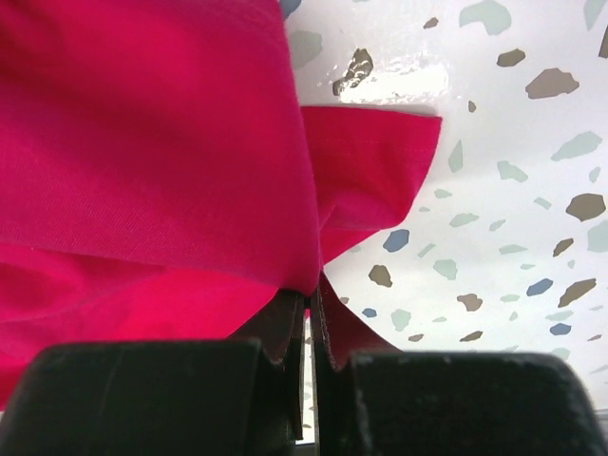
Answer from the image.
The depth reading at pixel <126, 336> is 21.4 centimeters.
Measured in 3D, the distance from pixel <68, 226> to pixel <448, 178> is 16.1 centimeters.
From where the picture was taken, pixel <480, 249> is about 20.2 centimeters away.
